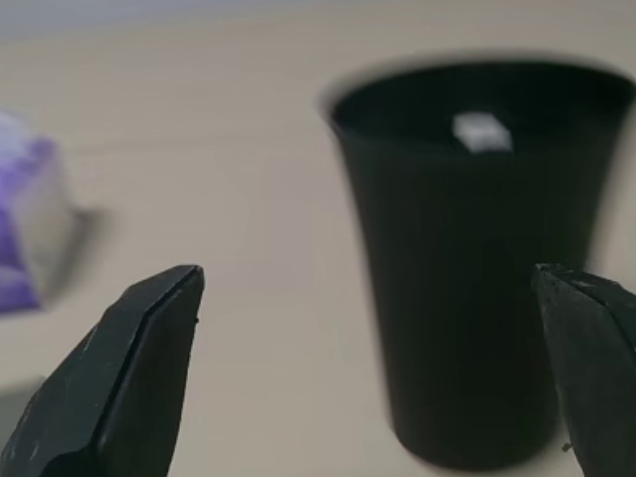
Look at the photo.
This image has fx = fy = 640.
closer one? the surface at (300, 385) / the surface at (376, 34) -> the surface at (300, 385)
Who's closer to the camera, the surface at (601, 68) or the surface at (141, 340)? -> the surface at (141, 340)
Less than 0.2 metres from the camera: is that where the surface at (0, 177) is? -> no
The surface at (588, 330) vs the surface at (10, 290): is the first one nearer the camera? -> yes
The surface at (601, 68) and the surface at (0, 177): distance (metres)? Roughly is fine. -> around 0.27 metres
